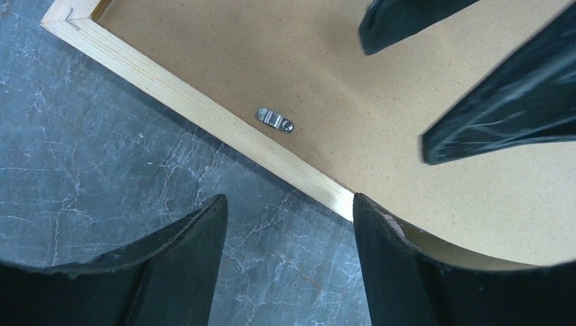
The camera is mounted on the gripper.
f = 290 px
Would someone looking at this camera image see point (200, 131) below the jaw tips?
No.

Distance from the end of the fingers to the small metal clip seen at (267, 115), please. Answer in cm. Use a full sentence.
The gap from the gripper tips to the small metal clip seen at (267, 115) is around 4.9 cm.

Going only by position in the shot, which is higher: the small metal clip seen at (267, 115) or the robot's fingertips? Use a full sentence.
The small metal clip seen at (267, 115) is higher in the shot.

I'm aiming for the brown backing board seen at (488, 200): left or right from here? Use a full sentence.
Relative to my fingers, the brown backing board seen at (488, 200) is on my right.

